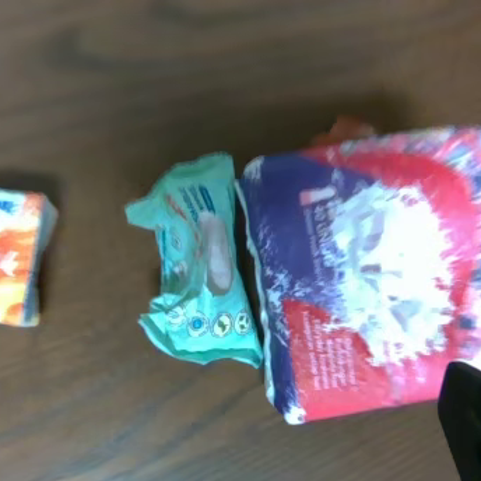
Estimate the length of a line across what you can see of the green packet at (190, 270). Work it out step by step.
Actual size ≈ 11.0 cm
Opposite edges: (174, 167), (205, 363)
Size in the image = √((205 - 174)² + (363 - 167)²) = 198 px
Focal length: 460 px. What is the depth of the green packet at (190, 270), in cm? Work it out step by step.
Depth = focal length × actual size / size in the image = 460 × 11.0 / 198 = 25.6 cm
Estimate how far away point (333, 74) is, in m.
0.315
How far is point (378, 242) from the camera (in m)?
0.218
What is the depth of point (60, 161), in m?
0.295
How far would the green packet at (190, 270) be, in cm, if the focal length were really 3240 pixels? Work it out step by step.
Depth = focal length × actual size / size in the image = 3240 × 11.0 / 198 = 180.0 cm
